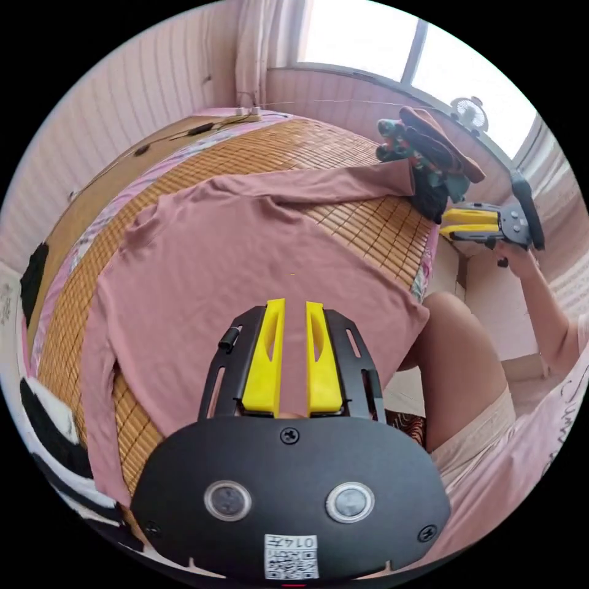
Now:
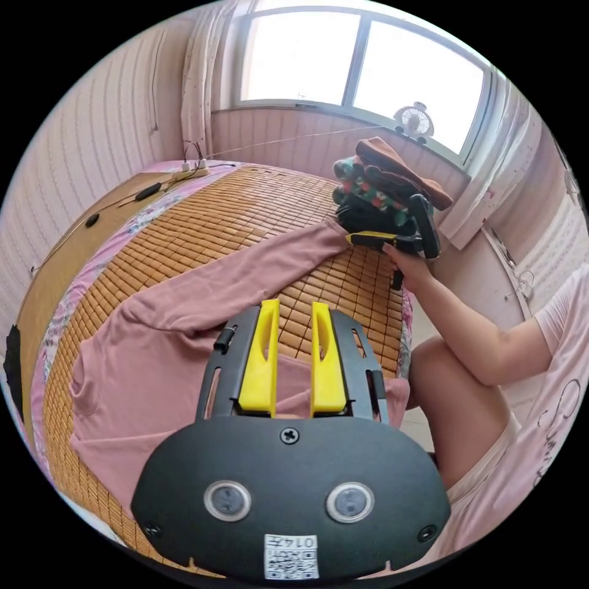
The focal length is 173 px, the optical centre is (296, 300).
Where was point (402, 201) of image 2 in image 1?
[437, 164]
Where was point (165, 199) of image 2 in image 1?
[217, 135]
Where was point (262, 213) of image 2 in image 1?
[308, 154]
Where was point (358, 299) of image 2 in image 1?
[381, 232]
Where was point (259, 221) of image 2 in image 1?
[303, 159]
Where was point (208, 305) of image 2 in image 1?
[247, 207]
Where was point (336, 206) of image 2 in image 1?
[378, 161]
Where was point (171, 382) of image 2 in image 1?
[197, 260]
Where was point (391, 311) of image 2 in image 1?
[411, 253]
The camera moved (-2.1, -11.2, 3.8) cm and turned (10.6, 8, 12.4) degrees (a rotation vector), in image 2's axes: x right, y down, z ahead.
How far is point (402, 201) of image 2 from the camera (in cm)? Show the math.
In image 1: (437, 164)
Lens distortion: too large to triangulate
Estimated depth ≈ 33.0 cm
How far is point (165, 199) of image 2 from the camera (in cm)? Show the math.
In image 1: (217, 135)
Lens distortion: too large to triangulate
Estimated depth ≈ 51.0 cm
